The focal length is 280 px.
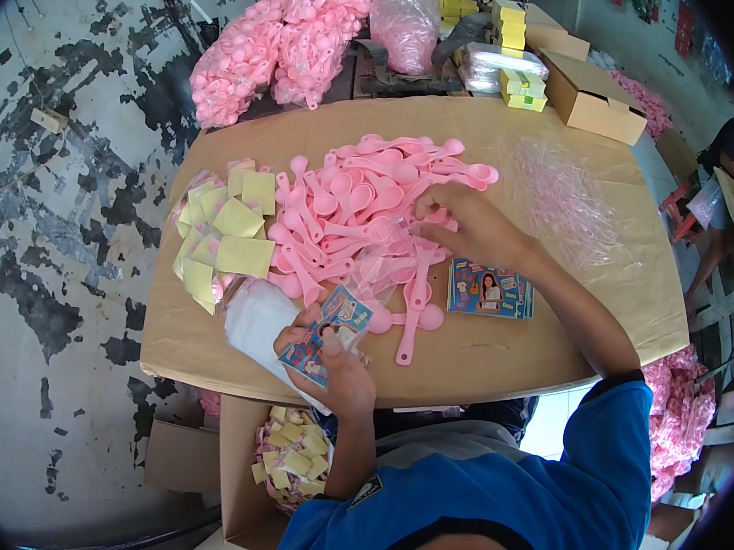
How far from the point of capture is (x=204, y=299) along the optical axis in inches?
15.67

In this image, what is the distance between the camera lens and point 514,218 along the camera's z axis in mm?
396

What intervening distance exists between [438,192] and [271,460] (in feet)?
3.234

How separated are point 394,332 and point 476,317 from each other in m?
0.112

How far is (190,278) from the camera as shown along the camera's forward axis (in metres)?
0.405

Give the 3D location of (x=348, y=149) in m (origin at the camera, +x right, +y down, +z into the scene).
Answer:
(-0.030, -0.221, 0.460)

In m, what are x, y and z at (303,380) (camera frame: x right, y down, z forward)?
(-0.059, 0.101, 0.249)

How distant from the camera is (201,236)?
0.427m

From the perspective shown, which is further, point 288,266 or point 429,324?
point 288,266

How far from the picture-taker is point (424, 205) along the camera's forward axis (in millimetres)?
307

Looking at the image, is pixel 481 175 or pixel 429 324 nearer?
pixel 429 324

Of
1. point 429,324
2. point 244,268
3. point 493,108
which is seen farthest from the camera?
point 493,108

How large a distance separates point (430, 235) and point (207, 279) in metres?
0.328

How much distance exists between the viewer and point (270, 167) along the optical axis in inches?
19.25

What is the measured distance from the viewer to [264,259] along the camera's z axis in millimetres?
402

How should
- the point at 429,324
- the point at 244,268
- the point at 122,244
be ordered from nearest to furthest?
the point at 429,324, the point at 244,268, the point at 122,244

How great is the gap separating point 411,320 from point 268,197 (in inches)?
12.56

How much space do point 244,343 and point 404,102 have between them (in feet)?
1.864

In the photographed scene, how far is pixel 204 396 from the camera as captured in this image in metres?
1.046

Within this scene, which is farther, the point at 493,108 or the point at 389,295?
the point at 493,108

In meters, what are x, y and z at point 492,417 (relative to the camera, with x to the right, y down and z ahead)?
(0.294, 0.326, 0.544)

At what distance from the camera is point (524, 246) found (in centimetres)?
26.3

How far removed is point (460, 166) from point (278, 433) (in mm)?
991
